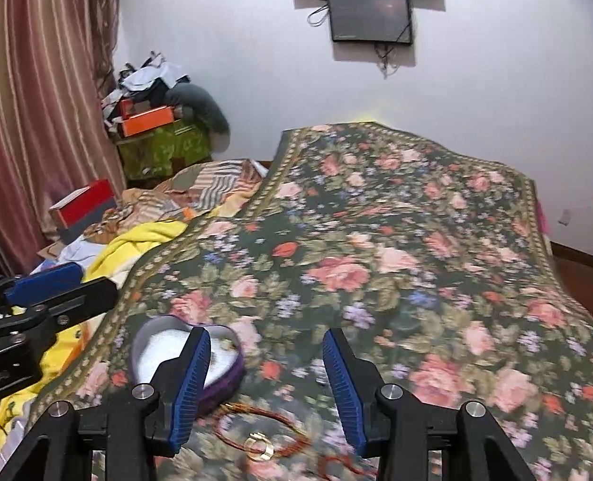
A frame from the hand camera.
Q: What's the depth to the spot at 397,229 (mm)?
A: around 444mm
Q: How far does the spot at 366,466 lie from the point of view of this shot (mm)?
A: around 167mm
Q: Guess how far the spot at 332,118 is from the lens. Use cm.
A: around 149.7cm
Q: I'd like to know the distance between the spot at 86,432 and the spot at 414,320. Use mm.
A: around 277mm
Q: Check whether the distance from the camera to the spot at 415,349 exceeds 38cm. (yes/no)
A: no
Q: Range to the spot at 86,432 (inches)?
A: around 2.0in
